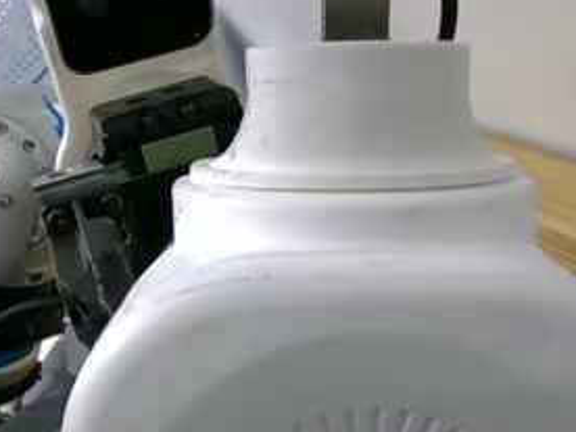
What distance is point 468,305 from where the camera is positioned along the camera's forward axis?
0.07 metres

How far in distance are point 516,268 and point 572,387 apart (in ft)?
0.04

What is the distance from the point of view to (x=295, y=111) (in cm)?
7.6

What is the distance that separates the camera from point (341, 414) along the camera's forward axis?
2.75 inches

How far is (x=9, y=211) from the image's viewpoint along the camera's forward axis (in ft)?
1.00

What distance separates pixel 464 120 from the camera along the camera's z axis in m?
0.08

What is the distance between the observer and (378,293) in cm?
6.9

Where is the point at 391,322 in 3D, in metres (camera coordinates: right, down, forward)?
(0.009, 0.009, 0.068)

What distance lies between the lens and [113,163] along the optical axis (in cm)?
20.1

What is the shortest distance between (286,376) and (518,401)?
20mm

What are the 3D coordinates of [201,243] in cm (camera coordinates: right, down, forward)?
(-0.8, 0.3, 7.8)

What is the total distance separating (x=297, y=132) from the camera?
3.01 inches

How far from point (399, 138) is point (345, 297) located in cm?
1.6

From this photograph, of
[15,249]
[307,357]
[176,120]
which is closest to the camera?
[307,357]

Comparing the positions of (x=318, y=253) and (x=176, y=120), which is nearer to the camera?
(x=318, y=253)

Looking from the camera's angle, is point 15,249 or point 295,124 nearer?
point 295,124

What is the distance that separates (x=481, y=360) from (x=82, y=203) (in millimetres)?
145

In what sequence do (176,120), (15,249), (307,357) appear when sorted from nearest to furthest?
1. (307,357)
2. (176,120)
3. (15,249)

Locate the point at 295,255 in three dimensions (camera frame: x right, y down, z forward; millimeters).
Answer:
(1, 4, 71)

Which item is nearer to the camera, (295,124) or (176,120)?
(295,124)

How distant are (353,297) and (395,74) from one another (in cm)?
2.0

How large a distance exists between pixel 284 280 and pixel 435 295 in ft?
0.04

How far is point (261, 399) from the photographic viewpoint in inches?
2.72
